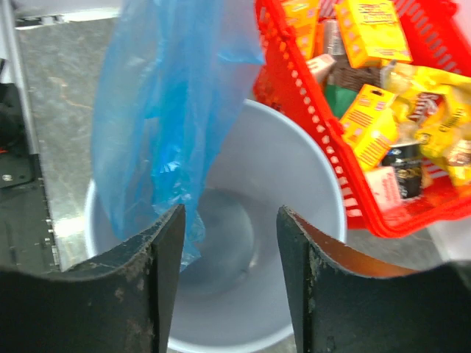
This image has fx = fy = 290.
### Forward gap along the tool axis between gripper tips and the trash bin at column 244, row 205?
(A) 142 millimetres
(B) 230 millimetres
B

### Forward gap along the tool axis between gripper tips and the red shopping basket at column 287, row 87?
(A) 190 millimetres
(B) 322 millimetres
B

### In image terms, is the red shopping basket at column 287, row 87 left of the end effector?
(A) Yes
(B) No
B

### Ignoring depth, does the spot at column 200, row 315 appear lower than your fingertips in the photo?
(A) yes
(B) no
A

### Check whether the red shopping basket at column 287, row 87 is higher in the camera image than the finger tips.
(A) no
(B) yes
B

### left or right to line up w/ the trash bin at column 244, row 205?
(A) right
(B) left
A

